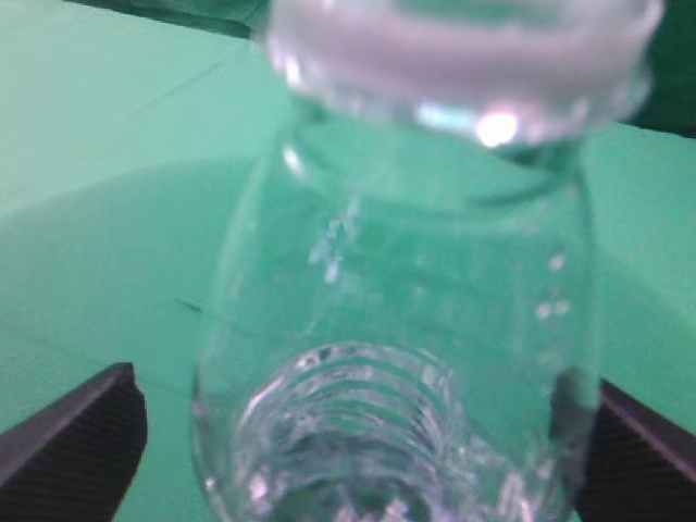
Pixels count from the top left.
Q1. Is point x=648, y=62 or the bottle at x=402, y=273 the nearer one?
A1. The bottle at x=402, y=273

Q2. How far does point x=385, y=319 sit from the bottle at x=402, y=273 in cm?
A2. About 3.5 centimeters

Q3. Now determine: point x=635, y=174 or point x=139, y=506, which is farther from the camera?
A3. Point x=635, y=174

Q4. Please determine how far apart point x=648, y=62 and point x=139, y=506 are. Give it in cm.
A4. About 44.3 centimeters

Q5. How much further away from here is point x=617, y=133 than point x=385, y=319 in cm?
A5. About 16.6 centimeters

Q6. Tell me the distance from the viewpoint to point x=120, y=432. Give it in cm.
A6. About 10.5 centimeters

